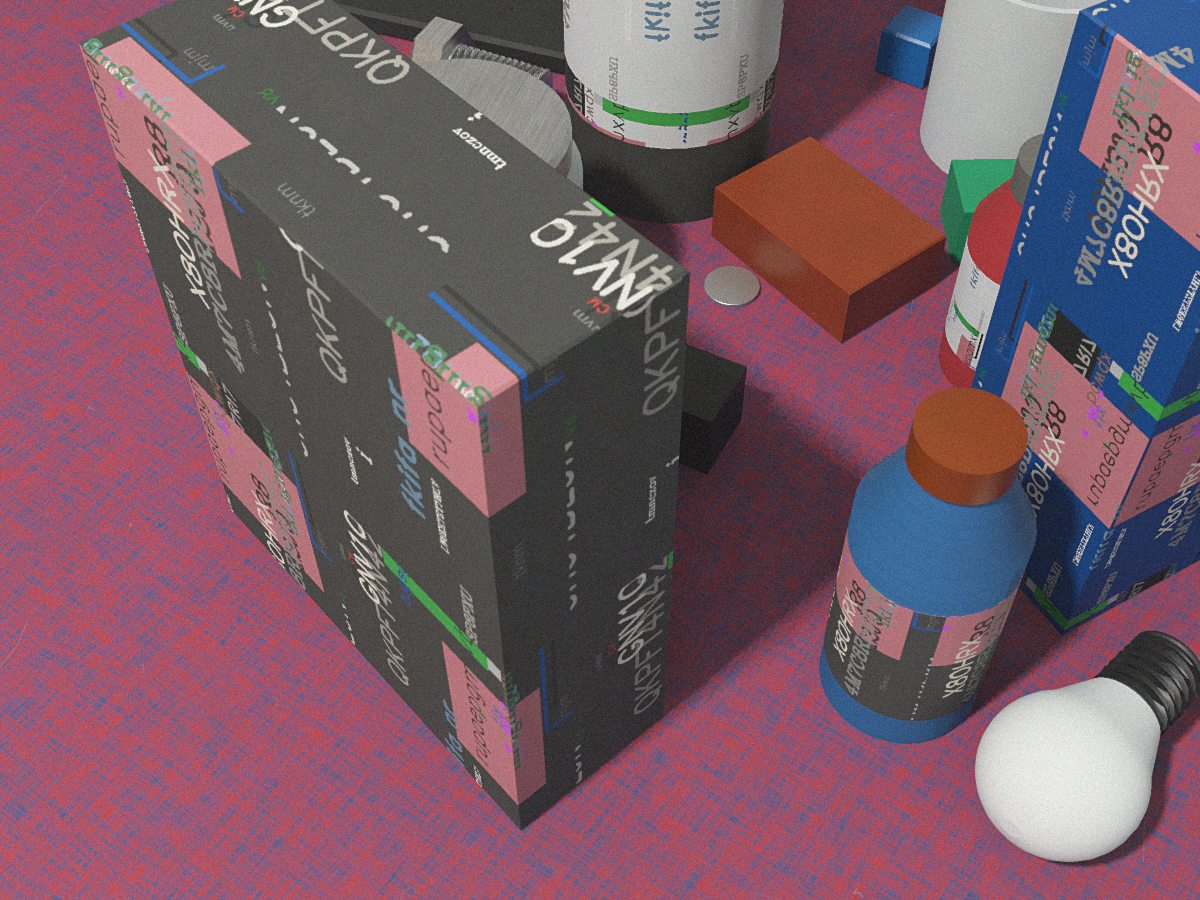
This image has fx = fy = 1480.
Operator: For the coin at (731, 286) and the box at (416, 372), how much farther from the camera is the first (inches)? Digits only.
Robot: 11.2
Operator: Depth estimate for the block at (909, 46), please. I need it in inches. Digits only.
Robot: 26.3
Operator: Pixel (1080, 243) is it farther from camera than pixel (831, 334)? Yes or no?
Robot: no
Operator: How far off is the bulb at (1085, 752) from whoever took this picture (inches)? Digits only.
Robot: 16.3
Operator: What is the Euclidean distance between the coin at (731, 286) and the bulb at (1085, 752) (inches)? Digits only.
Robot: 9.9
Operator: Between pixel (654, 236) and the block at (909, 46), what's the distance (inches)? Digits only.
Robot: 6.2
